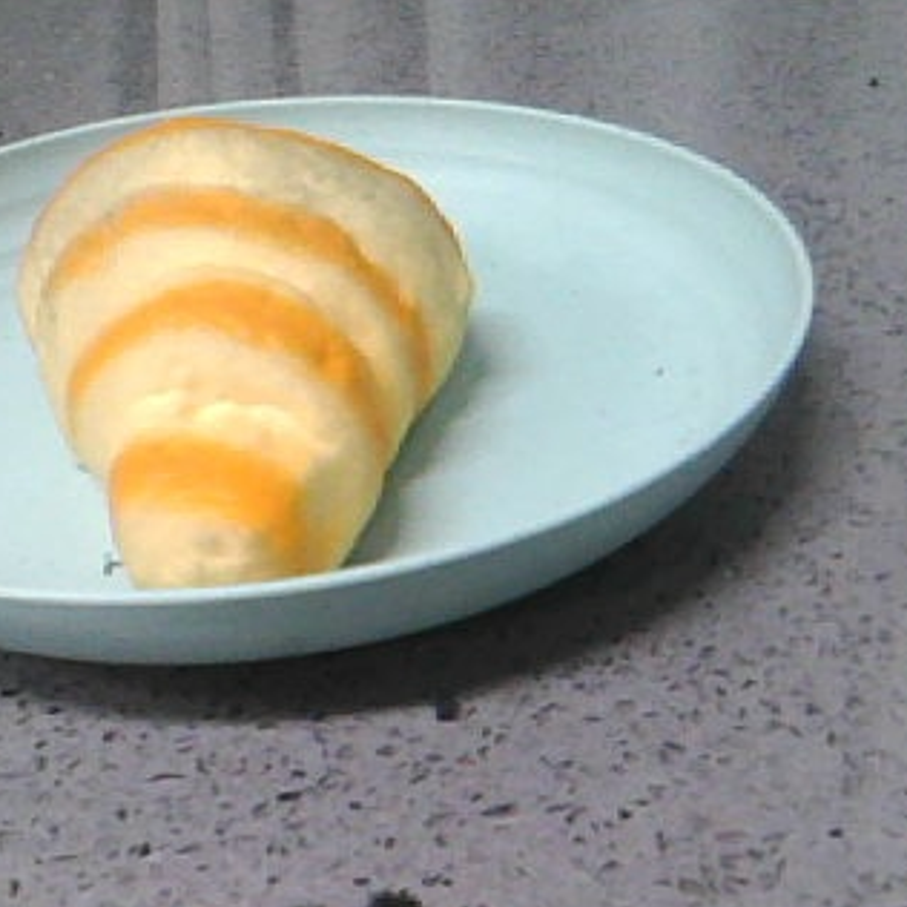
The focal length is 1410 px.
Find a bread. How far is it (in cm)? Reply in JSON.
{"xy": [242, 291], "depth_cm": 22.4}
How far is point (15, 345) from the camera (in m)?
0.300
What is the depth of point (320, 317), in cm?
22.4
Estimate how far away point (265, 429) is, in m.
0.212
